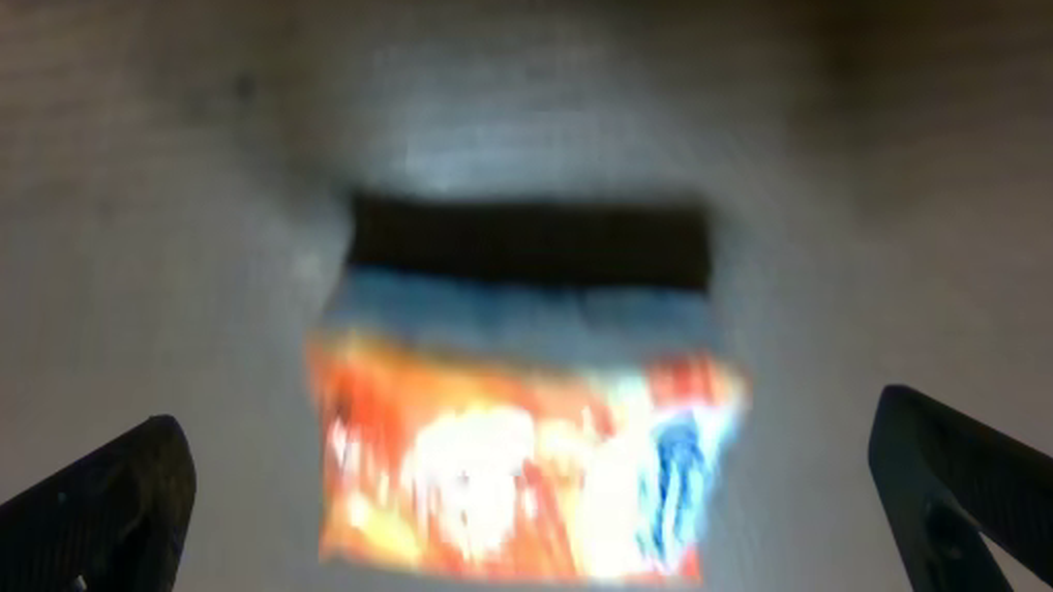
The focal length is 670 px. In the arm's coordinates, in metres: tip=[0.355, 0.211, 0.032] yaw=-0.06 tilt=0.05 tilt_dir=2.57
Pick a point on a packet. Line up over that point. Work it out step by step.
Packet: at (522, 456)
Going straight down, the gripper lands at: (518, 399)
Error right in the picture ≈ 0.001 m
Error up in the picture ≈ -0.009 m
Picture right, in the arm's axes = (cos(yaw), sin(yaw)) = (cos(-0.06), sin(-0.06)) = (0.998, -0.060)
Picture up, in the arm's axes = (-sin(yaw), cos(yaw)) = (0.060, 0.998)
Move = error right * picture right + error up * picture up = 0.001 * (0.998, -0.060) + (-0.009) * (0.060, 0.998) = (0.000, -0.009) m
Target = tip + move = (0.355, 0.211) + (0.000, -0.009) = (0.355, 0.202) m
Length of the move = sqrt(0.000^2 + (-0.009)^2) = 0.009 m
Lined up before moving (within 0.02 m)? 0.009 < 0.02, so yes
